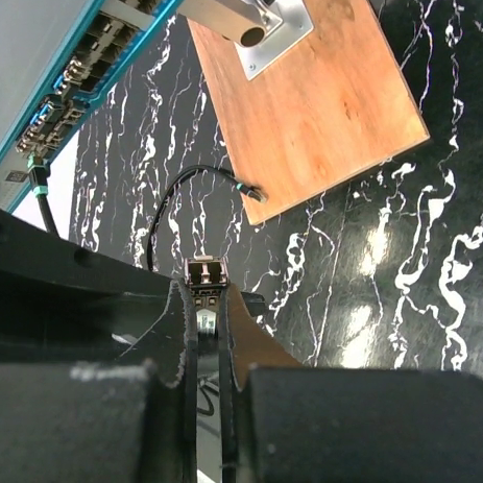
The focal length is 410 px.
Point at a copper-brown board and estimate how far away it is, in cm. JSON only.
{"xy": [332, 110], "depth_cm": 44.2}
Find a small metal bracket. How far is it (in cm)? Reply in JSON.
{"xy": [288, 23], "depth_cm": 47.8}
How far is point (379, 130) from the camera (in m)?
0.408
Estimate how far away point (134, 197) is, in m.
0.701
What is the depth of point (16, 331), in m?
0.141
